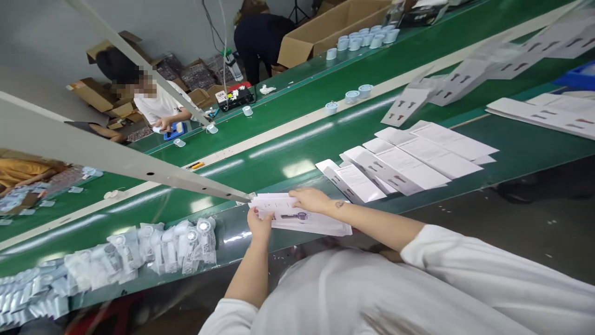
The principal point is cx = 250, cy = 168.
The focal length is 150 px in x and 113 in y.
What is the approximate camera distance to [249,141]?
0.808m

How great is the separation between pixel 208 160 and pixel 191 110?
426mm

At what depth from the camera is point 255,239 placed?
1.341ft

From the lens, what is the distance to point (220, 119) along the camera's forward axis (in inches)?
39.93

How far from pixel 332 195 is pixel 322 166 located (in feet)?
0.522

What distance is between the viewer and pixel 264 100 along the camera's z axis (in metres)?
0.922

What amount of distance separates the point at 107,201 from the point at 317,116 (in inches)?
57.29

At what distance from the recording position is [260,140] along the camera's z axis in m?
0.795

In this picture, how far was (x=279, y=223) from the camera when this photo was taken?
21.54 inches

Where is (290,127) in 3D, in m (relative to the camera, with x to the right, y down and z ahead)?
(0.211, -0.285, 0.765)

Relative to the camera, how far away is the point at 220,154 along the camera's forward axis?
0.843 m

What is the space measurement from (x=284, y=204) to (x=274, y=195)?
0.067m

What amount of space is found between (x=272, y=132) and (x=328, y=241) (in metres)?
1.010

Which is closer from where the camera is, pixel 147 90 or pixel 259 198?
pixel 259 198

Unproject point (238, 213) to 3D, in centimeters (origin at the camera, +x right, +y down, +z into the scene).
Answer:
(-5.0, 26.4, 65.8)

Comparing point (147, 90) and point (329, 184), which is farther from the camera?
point (147, 90)

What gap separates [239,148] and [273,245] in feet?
2.741

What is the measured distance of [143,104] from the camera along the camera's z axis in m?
1.076

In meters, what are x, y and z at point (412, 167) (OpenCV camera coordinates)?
(0.449, -0.005, 0.402)

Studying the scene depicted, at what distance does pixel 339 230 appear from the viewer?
0.491 m
